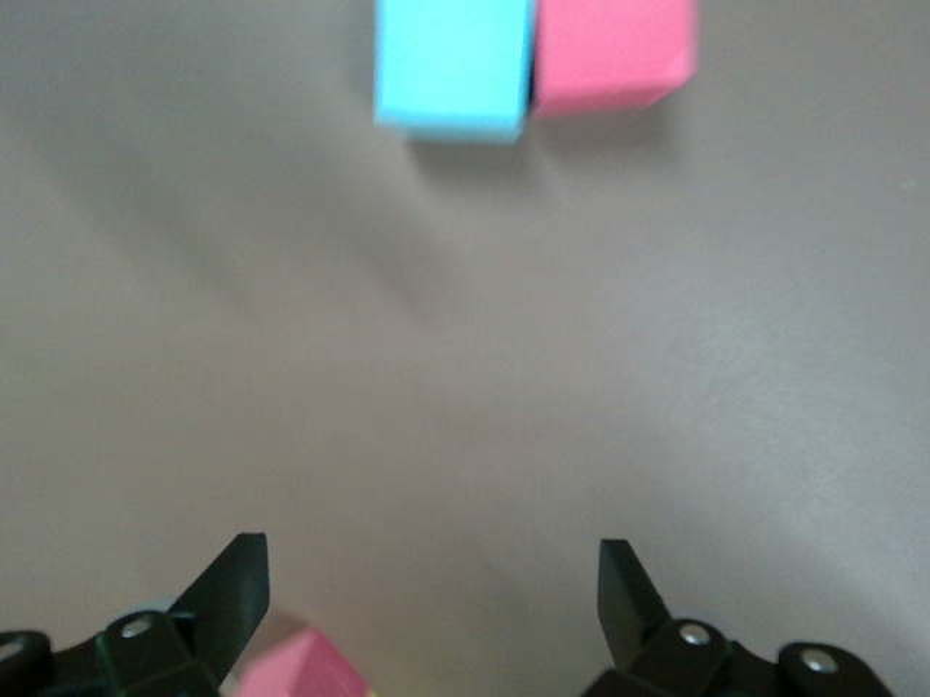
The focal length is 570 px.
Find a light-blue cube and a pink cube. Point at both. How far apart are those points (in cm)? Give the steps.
Light-blue cube: pixel (454, 58), depth ≈ 22.6 cm
Pink cube: pixel (608, 54), depth ≈ 22.1 cm
Difference in the image plane ≈ 6.1 cm
Depth difference = 22.6 - 22.1 = 0.5 cm
Straight-line distance = √(difference in the image plane² + depth difference²) = √(6.1² + 0.5²) = 6.1 cm
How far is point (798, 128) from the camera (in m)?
0.28
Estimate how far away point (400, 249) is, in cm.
30.7
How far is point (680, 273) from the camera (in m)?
0.30
